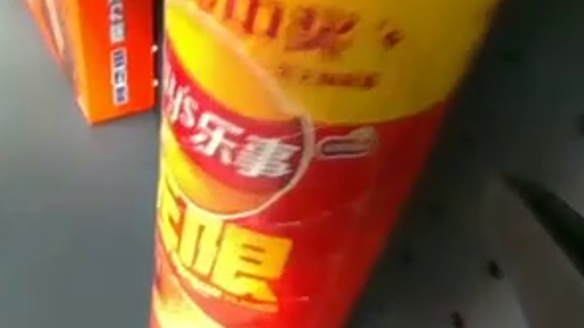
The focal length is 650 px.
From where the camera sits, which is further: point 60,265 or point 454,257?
point 60,265

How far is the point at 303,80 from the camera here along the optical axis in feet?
0.418

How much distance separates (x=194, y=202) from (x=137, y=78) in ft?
0.677

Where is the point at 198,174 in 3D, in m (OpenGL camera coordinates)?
(-0.022, -0.003, -0.153)

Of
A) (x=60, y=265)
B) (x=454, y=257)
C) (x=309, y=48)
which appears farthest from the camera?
(x=60, y=265)

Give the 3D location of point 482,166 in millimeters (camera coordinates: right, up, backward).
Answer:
(48, -1, -176)

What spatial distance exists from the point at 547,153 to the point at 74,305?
213mm

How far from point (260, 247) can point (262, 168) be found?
0.087 ft

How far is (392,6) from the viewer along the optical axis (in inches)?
4.60

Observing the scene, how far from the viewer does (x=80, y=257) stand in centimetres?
30.2

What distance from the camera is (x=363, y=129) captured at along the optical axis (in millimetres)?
138

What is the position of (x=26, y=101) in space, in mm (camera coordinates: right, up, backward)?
(-155, 37, -365)

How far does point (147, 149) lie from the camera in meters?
0.358

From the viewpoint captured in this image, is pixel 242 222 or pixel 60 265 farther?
pixel 60 265

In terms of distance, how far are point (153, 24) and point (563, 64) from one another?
0.753 feet

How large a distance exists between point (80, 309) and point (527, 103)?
211 millimetres

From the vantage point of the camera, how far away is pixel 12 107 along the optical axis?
36.0 cm

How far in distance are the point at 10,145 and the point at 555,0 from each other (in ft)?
0.938

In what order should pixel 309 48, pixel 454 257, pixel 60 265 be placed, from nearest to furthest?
1. pixel 309 48
2. pixel 454 257
3. pixel 60 265

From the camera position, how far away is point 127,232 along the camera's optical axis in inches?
12.50

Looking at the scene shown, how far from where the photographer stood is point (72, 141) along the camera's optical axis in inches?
13.80

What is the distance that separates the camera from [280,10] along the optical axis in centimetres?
11.8
